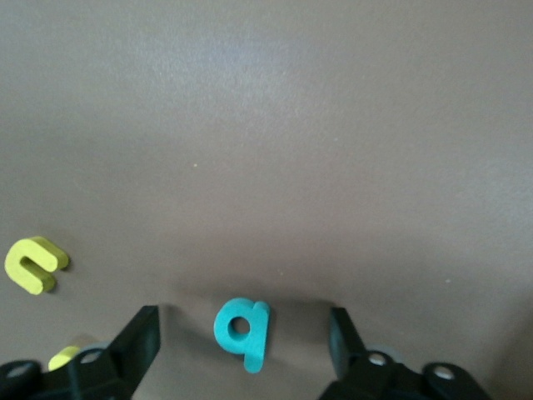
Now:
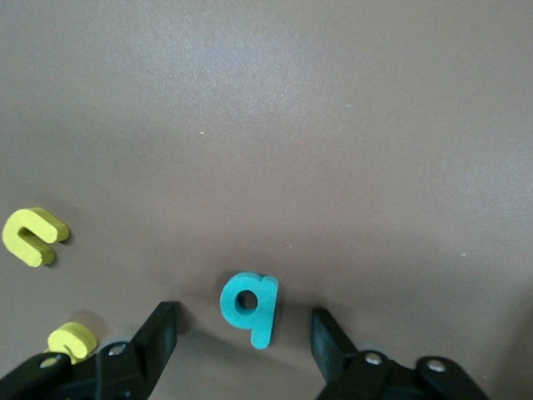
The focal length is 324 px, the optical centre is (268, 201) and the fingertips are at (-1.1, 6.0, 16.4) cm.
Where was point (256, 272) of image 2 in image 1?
[249, 298]
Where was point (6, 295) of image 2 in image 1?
[8, 321]
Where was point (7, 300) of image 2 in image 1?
[9, 326]
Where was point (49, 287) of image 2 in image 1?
[50, 313]
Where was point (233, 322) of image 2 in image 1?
[226, 347]
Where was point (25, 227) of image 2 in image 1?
[26, 256]
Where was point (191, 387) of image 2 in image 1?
out of view
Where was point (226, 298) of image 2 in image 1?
[220, 324]
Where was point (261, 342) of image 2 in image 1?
[254, 366]
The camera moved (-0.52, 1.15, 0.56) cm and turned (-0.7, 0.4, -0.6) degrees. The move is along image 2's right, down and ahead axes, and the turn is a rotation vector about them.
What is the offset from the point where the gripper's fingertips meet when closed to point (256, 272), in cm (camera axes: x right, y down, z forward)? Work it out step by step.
In image 1: (249, 298)
Lens distortion: small
Without the rotation = (249, 298) rotated by (0.7, -0.4, 0.6) degrees = (246, 294)
Parallax in y = 294 - 272 = 22 px
Pixels from centre = 294 - 201 = 93 px
Depth = (focal length × move down - pixels from centre × move ahead) / parallax = (324 × 1.15 - 93 × 0.56) / 22 = (372.6 - 52.08) / 22 = 320.52 / 22 = 14.6 cm
Right of the camera = (x - centre x) × depth / focal length = (256 - 268) × 14.6 / 324 = -0.5 cm
Down from the camera = (y - centre y) × depth / focal length = (272 - 201) × 14.6 / 324 = 3.2 cm
Offset = (right, down, depth) - fingertips = (-0.5, 3.2, 14.6) - (-1.1, 6.0, 16.4) = (0.6, -2.8, -1.8) cm
Between the fingers? no
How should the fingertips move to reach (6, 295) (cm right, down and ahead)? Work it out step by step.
In image 1: (8, 321)
Lens distortion: small
Without the rotation = (8, 321) rotated by (0.7, -0.4, 0.6) degrees = (4, 314)
Parallax in y = 314 - 295 = 19 px
Pixels from centre = 314 - 201 = 113 px
Depth = (focal length × move down - pixels from centre × move ahead) / parallax = (324 × 1.15 - 113 × 0.56) / 19 = (372.6 - 63.28) / 19 = 309.32 / 19 = 16.3 cm
Right of the camera ≈ -13.4 cm
Down from the camera ≈ 4.8 cm
Offset = (right, down, depth) - fingertips = (-13.4, 4.8, 16.3) - (-1.1, 6.0, 16.4) = (-12.3, -1.2, -0.1) cm
Between the fingers? no
